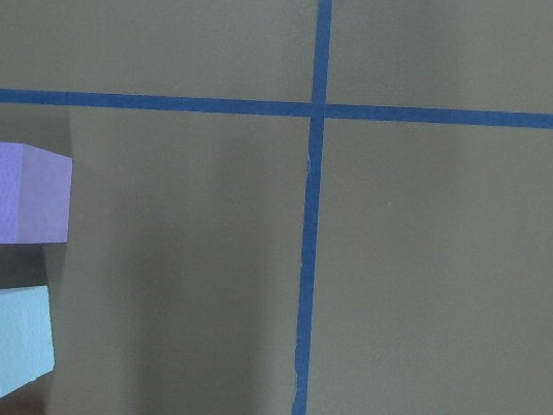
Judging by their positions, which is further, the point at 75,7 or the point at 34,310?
the point at 75,7

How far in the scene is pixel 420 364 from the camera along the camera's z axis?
32.7 centimetres

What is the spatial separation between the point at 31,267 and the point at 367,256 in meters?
0.242

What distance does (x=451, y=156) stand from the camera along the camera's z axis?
1.081ft

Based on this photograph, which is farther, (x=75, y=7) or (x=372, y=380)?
(x=75, y=7)

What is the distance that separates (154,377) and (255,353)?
74 millimetres

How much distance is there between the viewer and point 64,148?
0.348 metres

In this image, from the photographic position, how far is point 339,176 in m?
0.334

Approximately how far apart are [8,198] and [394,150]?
24.9 centimetres

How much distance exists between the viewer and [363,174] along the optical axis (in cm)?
33.3

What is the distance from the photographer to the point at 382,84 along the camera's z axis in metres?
0.334

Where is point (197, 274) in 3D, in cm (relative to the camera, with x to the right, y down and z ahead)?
(-5.6, 4.7, 33.9)

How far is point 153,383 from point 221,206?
0.134 meters

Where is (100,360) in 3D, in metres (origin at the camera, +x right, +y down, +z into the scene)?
(-0.126, 0.109, 0.341)

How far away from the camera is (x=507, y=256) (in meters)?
0.325

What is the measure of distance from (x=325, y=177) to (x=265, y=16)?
12.3 centimetres

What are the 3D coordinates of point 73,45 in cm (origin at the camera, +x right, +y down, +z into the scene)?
(-14.8, -11.8, 35.0)

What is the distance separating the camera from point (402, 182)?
13.04 inches

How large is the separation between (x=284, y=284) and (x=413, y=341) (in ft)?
0.319

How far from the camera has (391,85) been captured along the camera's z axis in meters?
0.334
